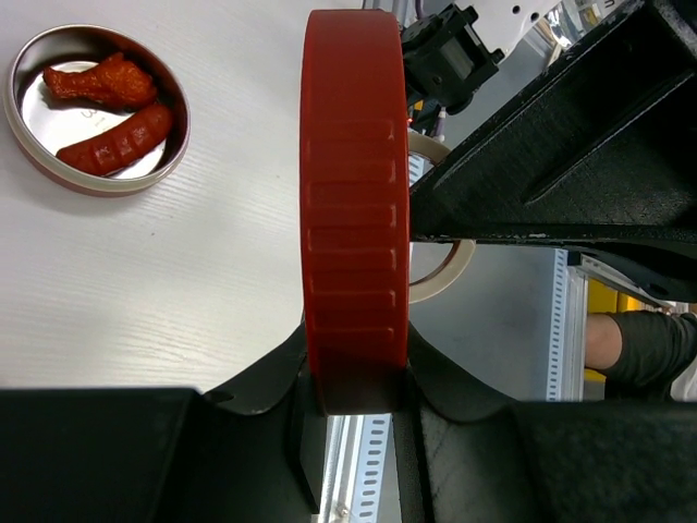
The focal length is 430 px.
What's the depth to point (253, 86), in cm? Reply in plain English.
Estimated at 42.1 centimeters.

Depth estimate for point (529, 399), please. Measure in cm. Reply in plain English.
It's about 3.3 centimeters away.

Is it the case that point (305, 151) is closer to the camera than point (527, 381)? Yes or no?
Yes.

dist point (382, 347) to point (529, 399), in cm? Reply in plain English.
The distance is about 5.2 centimeters.

